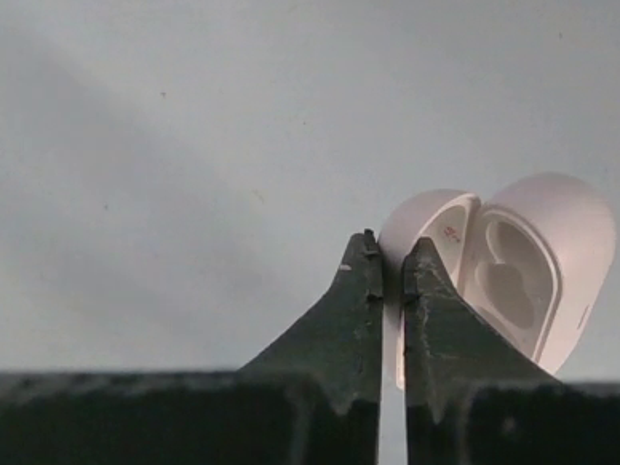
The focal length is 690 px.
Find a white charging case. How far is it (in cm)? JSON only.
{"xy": [523, 243], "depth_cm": 13.6}
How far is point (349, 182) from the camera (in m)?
0.326
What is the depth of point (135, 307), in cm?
36.9
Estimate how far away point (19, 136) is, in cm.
35.3
